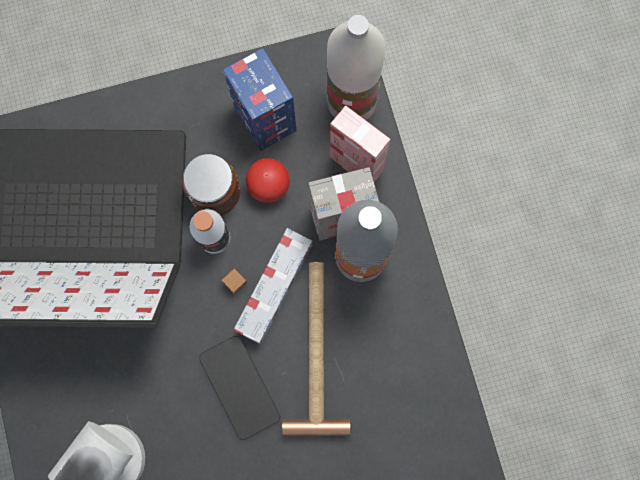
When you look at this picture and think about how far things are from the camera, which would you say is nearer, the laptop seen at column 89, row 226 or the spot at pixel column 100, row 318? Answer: The spot at pixel column 100, row 318 is the nearer one.
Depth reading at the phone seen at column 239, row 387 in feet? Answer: About 4.7 ft from the camera.
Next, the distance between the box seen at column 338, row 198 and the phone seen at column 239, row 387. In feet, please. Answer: Somewhere around 1.2 ft.
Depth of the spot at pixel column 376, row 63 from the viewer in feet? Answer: Approximately 4.3 ft.
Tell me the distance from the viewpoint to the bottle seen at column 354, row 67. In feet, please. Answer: Approximately 4.2 ft.
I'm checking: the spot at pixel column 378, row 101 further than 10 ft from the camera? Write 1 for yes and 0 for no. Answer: 0
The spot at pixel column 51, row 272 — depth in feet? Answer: Around 4.7 ft.
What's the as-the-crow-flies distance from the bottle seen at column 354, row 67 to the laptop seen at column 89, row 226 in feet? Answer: Around 1.8 ft, point to point.
